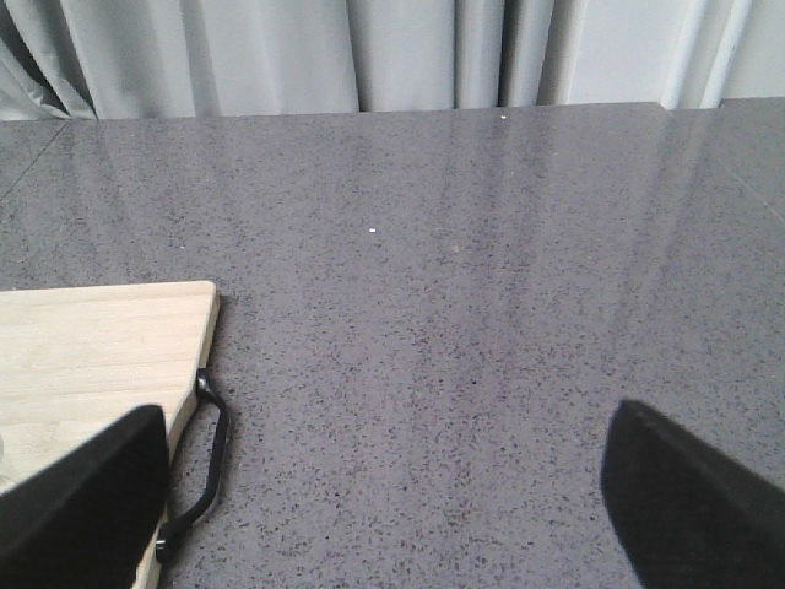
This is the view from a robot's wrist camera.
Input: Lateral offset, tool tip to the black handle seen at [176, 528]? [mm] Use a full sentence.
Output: In the left-right direction, the black handle seen at [176, 528] is displaced from the claw by 103 mm left.
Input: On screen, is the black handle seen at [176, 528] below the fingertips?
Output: Yes.
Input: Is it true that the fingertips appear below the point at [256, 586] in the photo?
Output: No.
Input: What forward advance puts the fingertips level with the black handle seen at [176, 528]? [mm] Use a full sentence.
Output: The remaining forward travel before the fingers are even with the black handle seen at [176, 528] is 129 mm.
